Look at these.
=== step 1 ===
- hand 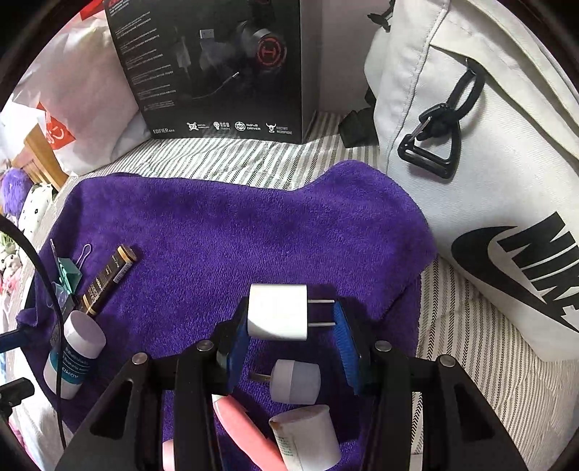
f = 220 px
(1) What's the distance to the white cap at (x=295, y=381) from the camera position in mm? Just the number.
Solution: 87
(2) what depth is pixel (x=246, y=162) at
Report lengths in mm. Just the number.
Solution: 199
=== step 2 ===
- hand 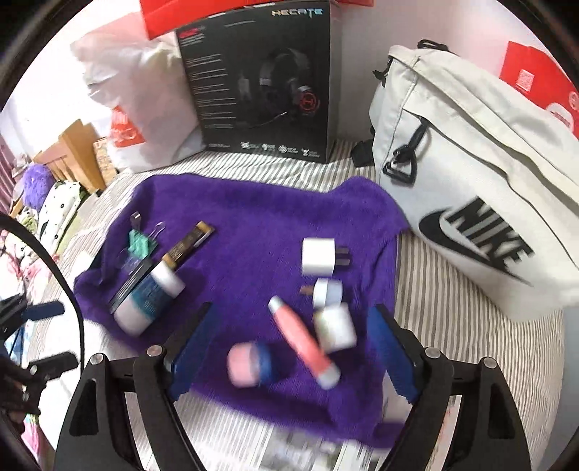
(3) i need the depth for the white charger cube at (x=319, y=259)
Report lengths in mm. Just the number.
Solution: 191
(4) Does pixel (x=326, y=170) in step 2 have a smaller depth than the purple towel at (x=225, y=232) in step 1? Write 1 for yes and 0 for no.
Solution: 0
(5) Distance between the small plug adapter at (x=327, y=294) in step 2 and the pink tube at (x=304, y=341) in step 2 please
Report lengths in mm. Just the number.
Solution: 43
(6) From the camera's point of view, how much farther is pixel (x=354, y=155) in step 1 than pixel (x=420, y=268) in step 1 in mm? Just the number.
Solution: 104
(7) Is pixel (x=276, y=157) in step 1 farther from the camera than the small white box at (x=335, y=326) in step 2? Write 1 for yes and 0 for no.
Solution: 1
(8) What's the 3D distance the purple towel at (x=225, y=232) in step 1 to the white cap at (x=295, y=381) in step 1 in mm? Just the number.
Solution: 102
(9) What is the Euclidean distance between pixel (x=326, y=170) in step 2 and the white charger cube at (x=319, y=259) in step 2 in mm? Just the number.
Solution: 166
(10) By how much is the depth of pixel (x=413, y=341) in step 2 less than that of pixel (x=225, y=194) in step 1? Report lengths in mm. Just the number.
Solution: 58
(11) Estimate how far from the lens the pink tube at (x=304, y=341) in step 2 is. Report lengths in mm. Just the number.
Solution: 165
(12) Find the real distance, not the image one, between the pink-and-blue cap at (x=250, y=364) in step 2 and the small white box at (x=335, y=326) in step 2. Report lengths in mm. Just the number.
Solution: 71
